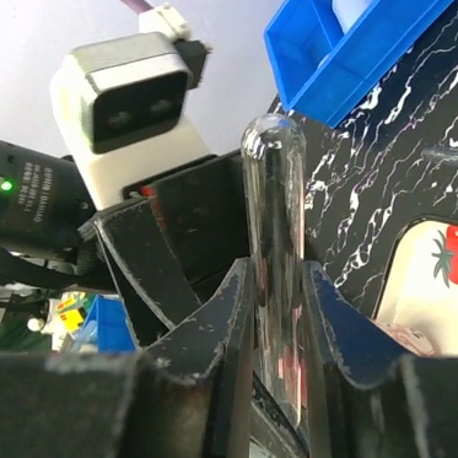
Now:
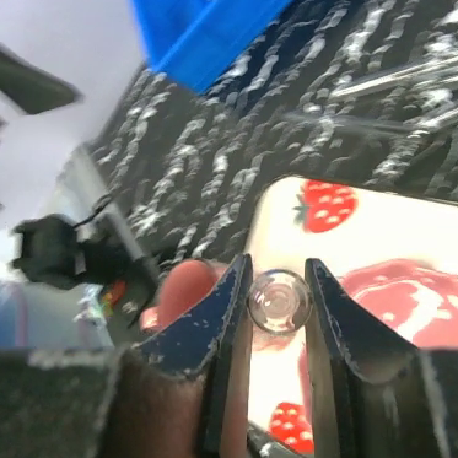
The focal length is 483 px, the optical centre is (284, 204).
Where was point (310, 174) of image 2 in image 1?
[450, 219]
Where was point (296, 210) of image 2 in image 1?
[436, 257]
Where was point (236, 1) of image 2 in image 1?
[370, 33]
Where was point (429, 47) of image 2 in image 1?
out of view
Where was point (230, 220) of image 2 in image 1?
[362, 262]
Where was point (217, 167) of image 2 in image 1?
[350, 205]
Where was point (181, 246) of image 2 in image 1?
hidden
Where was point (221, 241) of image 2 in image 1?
[352, 283]
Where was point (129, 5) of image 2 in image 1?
[264, 42]
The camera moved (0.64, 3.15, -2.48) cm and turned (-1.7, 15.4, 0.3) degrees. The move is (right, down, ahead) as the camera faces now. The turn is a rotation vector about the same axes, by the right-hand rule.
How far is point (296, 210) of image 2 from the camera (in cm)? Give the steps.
In image 1: (436, 257)
Lens distortion: small
With the camera's turn undone = (436, 257) rotated by (1.7, -15.4, -0.3) degrees = (301, 240)
Shift in y = 240 - 210 = 30 px
Pixels from centre = 240 - 204 = 36 px
Depth = (focal length * move down - pixels from centre * move ahead) / shift = (483 * 3.15 - 36 * (-2.48)) / 30 = (1521.45 - (-89.28)) / 30 = 1610.73 / 30 = 53.7 cm
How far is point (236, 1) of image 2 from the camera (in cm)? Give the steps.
In image 1: (370, 33)
Lens distortion: small
With the camera's turn undone = (370, 33) rotated by (1.7, -15.4, -0.3) degrees = (238, 19)
Shift in y = 19 - 1 = 18 px
Pixels from centre = 19 - 204 = -185 px
Depth = (focal length * move down - pixels from centre * move ahead) / shift = (483 * 3.15 - (-185) * (-2.48)) / 18 = (1521.45 - 458.8) / 18 = 1062.65 / 18 = 59.0 cm
